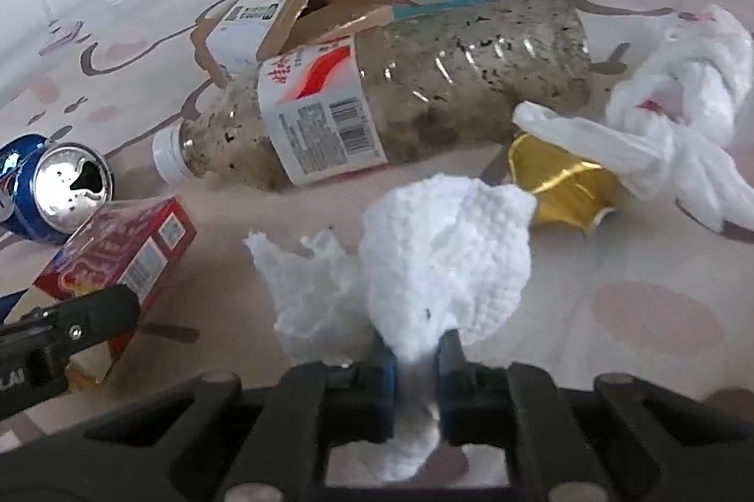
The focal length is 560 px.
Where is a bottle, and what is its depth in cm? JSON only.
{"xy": [406, 90], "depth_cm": 24.1}
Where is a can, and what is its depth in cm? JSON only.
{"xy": [39, 188], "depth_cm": 25.5}
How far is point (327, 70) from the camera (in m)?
0.241
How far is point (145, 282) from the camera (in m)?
0.206
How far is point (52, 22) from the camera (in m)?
0.903
